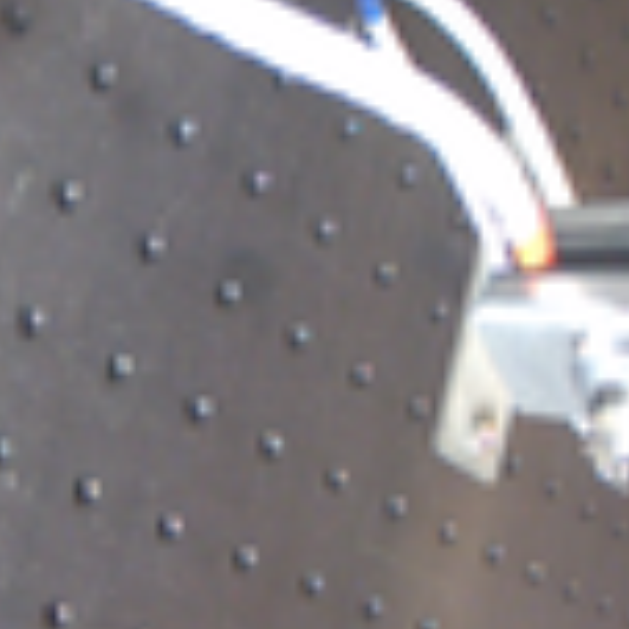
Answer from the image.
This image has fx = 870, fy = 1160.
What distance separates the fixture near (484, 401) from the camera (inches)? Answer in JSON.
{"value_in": 11.6}
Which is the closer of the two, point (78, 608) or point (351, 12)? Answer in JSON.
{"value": "point (78, 608)"}
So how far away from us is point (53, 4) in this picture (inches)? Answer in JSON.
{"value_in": 8.1}
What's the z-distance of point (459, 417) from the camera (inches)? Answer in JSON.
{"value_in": 11.3}
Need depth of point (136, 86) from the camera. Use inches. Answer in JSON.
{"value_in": 8.7}
